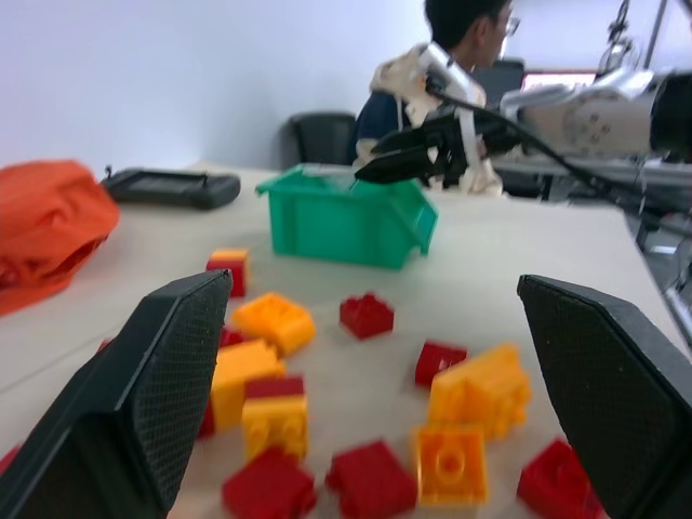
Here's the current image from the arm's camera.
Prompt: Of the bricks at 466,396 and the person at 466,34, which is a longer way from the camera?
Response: the person

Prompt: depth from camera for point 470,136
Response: 0.357 m

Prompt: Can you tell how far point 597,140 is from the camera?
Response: 0.331 m

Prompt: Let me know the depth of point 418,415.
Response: 0.247 m

